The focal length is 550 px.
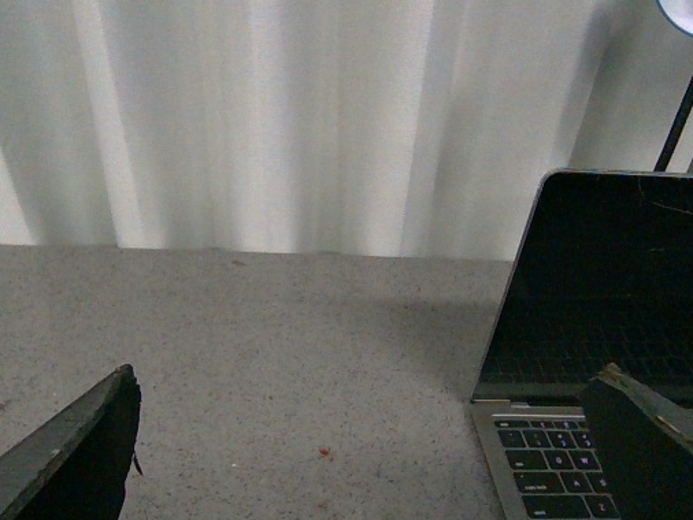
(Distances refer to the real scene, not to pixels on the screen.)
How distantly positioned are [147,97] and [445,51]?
29.5cm

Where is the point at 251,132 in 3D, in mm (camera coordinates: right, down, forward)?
(-96, -129, 547)

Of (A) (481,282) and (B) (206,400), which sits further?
(A) (481,282)

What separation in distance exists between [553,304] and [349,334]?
0.637 ft

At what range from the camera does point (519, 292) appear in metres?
0.368

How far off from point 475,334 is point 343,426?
0.580 feet

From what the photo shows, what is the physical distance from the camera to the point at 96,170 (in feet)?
1.906

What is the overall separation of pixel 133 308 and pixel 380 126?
30.6 cm

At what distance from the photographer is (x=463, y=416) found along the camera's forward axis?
1.420 feet

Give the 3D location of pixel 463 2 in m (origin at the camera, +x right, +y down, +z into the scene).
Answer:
(0.107, -0.236, 0.510)

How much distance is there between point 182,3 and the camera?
1.647 ft

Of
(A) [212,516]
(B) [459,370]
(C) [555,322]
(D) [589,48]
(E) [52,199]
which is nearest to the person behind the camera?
(A) [212,516]

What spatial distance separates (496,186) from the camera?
0.626m

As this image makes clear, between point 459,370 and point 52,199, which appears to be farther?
point 52,199

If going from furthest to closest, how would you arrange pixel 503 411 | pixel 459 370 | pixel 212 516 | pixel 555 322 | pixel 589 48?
pixel 589 48 > pixel 459 370 > pixel 503 411 > pixel 555 322 > pixel 212 516

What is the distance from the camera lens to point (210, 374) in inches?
17.64

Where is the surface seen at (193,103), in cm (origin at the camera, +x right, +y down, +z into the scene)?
(-15.6, -16.0, 55.3)

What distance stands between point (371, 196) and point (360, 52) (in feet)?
0.493

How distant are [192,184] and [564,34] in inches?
15.87

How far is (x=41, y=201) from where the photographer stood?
59.4cm

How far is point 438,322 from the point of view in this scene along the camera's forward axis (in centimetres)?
53.7

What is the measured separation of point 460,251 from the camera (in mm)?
663
